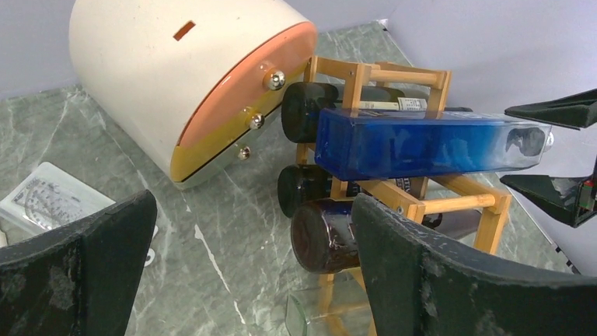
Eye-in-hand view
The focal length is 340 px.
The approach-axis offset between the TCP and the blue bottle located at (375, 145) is 4.8 in.
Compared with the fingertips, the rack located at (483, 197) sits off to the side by 8.5 in to the right.
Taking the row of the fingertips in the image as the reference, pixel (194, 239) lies below it.
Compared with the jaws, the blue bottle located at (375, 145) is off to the right.
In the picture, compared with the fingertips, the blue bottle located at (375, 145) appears higher.
